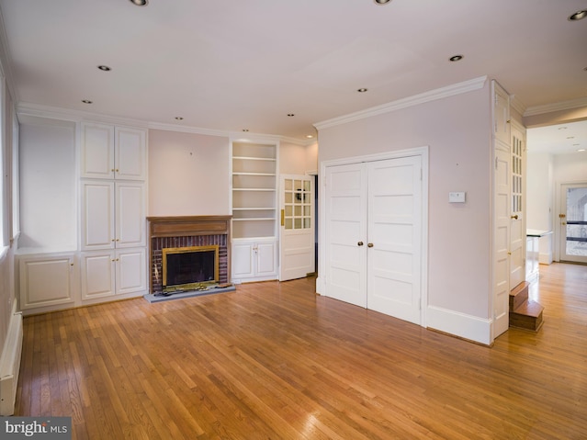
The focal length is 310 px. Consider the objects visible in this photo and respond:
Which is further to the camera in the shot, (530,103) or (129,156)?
(129,156)

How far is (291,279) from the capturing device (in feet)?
20.3

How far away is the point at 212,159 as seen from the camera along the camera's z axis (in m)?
5.72

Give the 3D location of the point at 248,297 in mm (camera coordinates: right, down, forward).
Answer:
(-730, 1254, 5087)

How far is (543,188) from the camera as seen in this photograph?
25.4 feet

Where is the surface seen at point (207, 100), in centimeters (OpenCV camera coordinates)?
(-112, -154, 405)

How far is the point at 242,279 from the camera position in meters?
5.91

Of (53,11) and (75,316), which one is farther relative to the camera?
(75,316)

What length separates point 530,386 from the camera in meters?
2.56

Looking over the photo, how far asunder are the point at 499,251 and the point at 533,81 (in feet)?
6.03

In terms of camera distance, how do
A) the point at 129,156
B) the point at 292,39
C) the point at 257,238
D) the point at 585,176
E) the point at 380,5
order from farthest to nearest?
the point at 585,176
the point at 257,238
the point at 129,156
the point at 292,39
the point at 380,5

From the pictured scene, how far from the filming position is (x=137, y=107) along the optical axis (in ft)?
14.1

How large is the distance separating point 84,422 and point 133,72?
10.1 feet

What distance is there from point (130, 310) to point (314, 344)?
278 cm

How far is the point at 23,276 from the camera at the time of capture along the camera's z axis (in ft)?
13.6

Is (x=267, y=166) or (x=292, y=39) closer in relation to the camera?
(x=292, y=39)

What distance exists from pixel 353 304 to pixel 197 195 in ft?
10.6

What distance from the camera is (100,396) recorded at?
7.99 ft

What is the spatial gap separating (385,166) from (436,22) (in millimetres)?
2059

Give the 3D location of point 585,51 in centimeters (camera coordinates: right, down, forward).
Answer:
(251, -145, 269)

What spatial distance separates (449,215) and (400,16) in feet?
7.20

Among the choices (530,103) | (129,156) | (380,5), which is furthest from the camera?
(129,156)

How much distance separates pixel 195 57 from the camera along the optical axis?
2.86 meters
